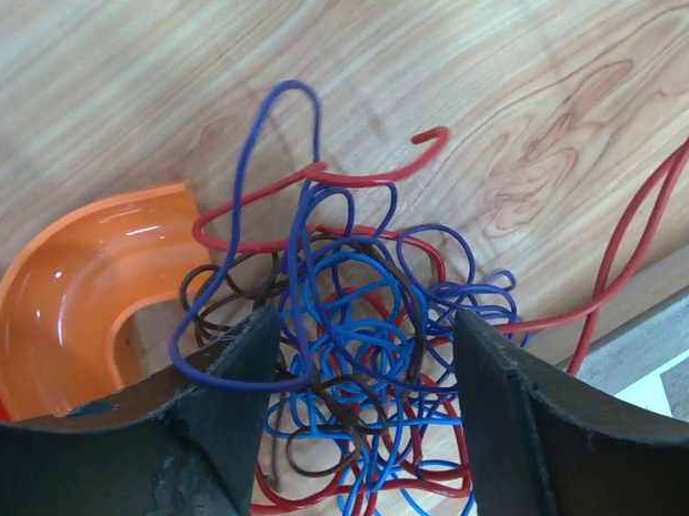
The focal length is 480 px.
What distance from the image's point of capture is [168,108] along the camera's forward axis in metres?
0.14

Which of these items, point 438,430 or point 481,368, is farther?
point 438,430

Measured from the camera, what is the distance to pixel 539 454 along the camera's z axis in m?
0.07

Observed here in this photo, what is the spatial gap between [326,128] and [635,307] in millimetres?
130

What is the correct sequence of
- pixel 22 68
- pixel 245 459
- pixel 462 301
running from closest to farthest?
pixel 245 459
pixel 22 68
pixel 462 301

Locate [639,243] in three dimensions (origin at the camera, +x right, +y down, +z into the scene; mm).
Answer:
(116, -6, 182)

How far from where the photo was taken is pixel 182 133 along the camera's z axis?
5.80 inches

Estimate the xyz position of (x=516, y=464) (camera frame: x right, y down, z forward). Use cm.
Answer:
(3.1, 3.7, 8.4)

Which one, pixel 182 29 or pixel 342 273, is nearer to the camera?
pixel 182 29

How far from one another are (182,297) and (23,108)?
2.69 inches

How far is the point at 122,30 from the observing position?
0.14 m

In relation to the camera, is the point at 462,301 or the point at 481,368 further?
the point at 462,301

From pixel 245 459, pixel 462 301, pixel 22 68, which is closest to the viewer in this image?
pixel 245 459

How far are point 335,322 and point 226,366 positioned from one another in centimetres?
6.4

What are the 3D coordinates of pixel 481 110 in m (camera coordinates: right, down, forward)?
(0.047, -0.051, 0.163)

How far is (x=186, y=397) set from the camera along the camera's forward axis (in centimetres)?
8.0

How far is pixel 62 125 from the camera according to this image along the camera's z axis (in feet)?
0.46

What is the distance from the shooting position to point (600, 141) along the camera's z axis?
17.5 centimetres

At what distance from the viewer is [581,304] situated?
18.9 centimetres

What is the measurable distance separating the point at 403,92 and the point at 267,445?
13.4 cm

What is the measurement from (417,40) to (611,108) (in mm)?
79

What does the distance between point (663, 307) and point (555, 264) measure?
41mm

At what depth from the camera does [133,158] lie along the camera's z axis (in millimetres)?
146
